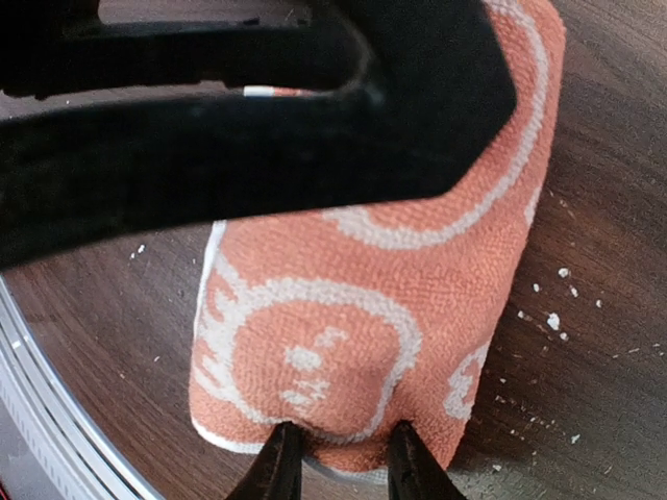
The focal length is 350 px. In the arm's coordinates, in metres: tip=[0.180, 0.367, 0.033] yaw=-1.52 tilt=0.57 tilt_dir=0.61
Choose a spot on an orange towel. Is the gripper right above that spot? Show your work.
Orange towel: at (346, 322)
Where the gripper would land: (344, 437)
Offset right in the picture ≈ 0.009 m
Offset up in the picture ≈ 0.039 m
Picture right, in the arm's axes = (cos(yaw), sin(yaw)) = (cos(-1.52), sin(-1.52)) = (0.051, -0.999)
Picture up, in the arm's axes = (-sin(yaw), cos(yaw)) = (0.999, 0.051)
Move = offset right × picture right + offset up × picture up = 0.009 × (0.051, -0.999) + 0.039 × (0.999, 0.051) = (0.039, -0.007) m
Target = tip + move = (0.180, 0.367) + (0.039, -0.007) = (0.219, 0.360) m
Length of the move = √(0.039² + (-0.007)²) = 0.040 m
Lined up (within 0.02 m)? 0.040 ≥ 0.02, so no
